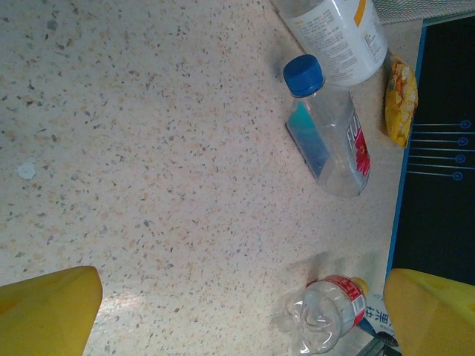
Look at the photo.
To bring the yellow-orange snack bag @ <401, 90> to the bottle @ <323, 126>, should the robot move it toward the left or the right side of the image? left
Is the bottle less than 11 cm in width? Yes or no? yes
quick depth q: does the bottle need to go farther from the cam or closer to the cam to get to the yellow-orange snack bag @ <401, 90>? farther
